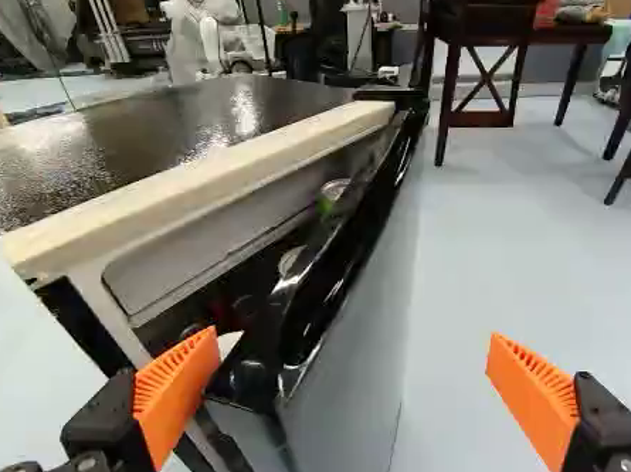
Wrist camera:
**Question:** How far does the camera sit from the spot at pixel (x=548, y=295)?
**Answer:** ~45.7 in

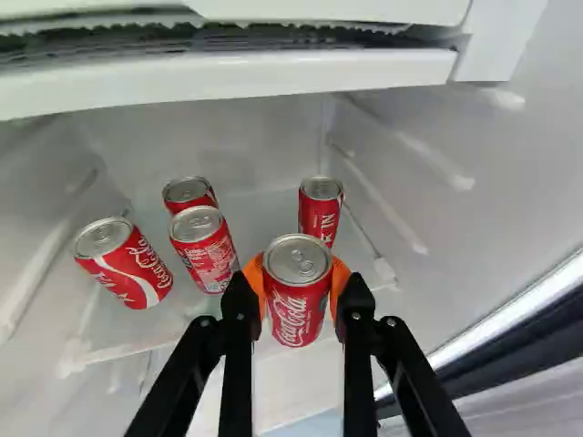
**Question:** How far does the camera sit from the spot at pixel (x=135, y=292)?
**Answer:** ~9.2 in

